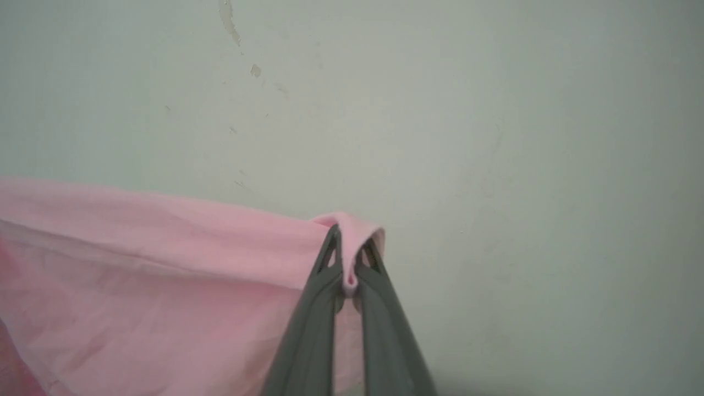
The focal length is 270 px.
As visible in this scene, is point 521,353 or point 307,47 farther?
point 521,353

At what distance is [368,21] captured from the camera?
36.4 centimetres

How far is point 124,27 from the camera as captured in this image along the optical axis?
424 mm

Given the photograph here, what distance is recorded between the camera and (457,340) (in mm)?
521

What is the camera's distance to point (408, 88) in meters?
0.380

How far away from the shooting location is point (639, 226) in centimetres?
38.6

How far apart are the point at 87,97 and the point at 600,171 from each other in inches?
33.76

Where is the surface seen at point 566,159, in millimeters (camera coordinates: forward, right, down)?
(380, 305, -86)

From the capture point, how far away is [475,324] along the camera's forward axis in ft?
1.642

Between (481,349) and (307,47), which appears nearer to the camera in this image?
(307,47)

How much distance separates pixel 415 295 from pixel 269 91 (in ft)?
1.405

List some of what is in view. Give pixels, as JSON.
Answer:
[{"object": "garment", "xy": [165, 264]}]

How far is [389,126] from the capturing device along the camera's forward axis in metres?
0.417

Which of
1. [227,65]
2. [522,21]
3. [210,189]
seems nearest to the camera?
[522,21]

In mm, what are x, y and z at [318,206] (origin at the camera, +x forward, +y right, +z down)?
(484, -60, -24)

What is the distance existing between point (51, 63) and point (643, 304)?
1.131 m

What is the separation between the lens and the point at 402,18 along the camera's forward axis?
1.163 feet

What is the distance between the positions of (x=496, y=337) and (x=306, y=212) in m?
0.421
